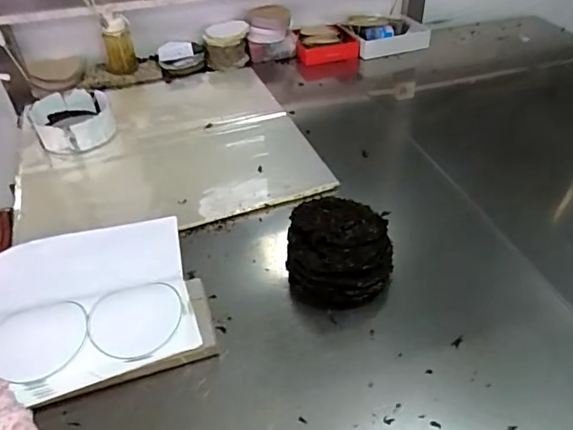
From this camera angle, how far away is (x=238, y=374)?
808 mm

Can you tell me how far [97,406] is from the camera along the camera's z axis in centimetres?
76.5

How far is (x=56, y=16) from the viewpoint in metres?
1.360

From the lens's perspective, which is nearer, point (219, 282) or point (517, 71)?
point (219, 282)

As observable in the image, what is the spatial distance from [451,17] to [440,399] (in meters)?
1.841

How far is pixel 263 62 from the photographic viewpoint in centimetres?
162.5

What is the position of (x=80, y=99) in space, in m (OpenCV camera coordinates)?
(-0.555, -0.310, 1.303)

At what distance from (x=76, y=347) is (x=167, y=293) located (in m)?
0.166

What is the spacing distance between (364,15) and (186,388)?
141.8 cm

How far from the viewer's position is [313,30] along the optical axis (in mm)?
1696

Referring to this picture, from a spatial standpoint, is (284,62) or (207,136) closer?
(207,136)

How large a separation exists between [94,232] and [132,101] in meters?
0.700

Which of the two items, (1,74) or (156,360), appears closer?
(156,360)

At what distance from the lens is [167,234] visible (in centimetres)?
101.6

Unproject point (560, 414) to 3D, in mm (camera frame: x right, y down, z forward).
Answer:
(427, 311, 729)

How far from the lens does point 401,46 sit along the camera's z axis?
174.9 centimetres

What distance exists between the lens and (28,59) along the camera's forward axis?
1.433 meters

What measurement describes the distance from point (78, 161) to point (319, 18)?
3.396 feet

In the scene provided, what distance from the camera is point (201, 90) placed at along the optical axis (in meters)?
1.559

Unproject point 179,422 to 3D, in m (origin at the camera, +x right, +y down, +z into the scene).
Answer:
(-0.166, 0.321, 0.749)

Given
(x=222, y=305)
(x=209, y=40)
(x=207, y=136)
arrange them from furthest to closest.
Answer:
(x=209, y=40) → (x=207, y=136) → (x=222, y=305)

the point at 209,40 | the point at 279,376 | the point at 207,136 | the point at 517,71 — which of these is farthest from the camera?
the point at 517,71

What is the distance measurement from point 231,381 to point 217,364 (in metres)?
0.039
